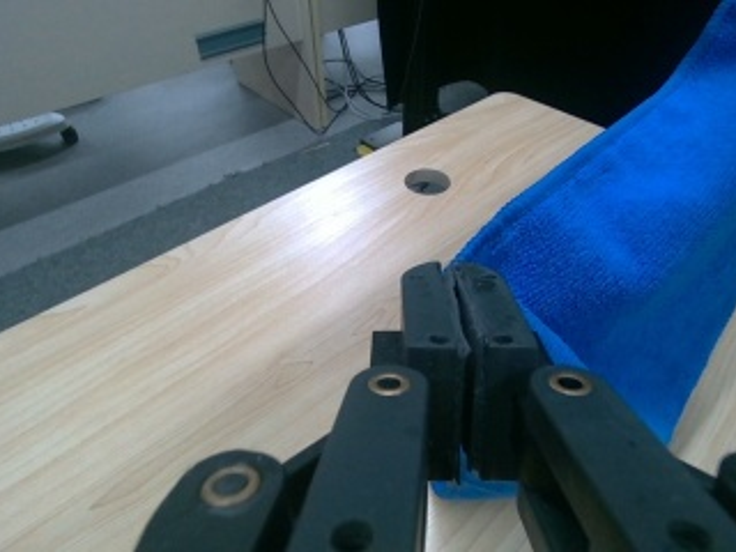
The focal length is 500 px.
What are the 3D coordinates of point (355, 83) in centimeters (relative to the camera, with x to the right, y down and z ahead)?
(-4.8, -77.4, 201.5)

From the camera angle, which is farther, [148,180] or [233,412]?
[148,180]

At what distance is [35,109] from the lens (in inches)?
49.25

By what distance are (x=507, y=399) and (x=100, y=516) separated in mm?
306

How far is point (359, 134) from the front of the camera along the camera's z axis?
5.808 ft

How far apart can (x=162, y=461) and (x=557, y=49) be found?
1309mm

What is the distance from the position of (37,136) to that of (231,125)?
0.60 metres

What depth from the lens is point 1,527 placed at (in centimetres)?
29.4

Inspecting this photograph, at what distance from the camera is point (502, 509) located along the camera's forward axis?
28.9cm

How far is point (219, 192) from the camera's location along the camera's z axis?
1.53 metres

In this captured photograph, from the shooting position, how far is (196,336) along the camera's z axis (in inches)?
15.37

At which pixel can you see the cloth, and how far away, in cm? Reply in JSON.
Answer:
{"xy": [642, 265], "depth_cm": 17.3}

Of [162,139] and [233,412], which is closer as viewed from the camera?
[233,412]

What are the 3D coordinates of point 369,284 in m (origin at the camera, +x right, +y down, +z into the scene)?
(0.002, 0.007, 0.425)

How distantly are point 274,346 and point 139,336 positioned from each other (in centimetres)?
10.6

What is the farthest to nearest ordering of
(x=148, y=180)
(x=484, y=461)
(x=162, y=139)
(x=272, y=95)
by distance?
(x=272, y=95), (x=162, y=139), (x=148, y=180), (x=484, y=461)

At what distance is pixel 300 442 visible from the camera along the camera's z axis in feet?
1.06

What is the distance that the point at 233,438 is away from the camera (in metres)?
0.33
